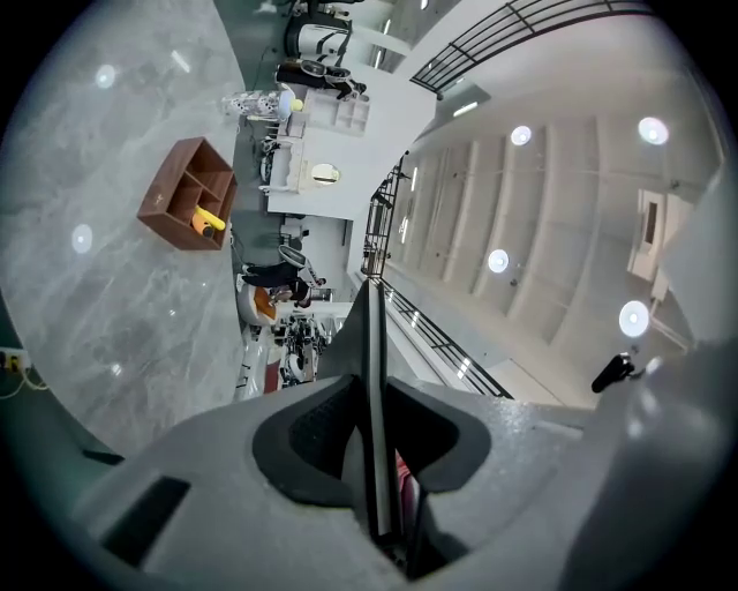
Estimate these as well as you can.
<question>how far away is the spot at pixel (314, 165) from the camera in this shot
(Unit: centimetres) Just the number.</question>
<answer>306</answer>
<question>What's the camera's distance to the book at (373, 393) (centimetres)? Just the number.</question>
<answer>10</answer>
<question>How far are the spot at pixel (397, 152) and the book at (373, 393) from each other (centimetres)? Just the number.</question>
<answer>464</answer>
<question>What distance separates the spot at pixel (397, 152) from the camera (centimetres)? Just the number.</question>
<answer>339</answer>
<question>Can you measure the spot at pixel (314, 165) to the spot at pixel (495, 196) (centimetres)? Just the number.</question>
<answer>489</answer>
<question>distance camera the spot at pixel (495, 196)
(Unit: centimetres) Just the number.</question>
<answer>404</answer>
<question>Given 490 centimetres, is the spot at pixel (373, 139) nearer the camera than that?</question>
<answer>yes</answer>
